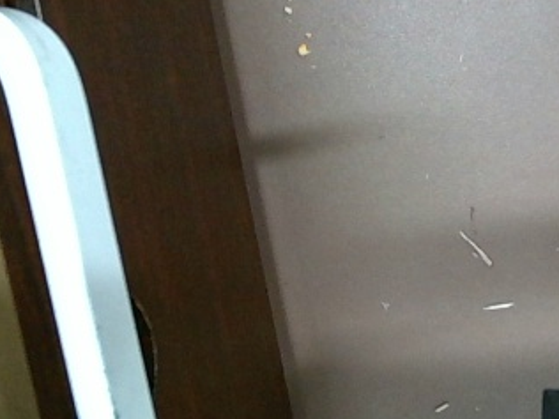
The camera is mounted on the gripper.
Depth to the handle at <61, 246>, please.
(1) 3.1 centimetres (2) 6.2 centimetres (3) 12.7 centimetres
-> 3
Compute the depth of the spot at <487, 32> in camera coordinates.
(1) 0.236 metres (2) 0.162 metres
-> 1
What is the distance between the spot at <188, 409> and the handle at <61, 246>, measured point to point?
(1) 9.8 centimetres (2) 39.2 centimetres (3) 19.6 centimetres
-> 1
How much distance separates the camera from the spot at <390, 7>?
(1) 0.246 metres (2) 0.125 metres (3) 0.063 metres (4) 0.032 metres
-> 1
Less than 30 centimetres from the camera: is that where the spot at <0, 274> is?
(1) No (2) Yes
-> 2
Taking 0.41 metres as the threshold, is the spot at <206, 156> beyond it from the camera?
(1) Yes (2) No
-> 2
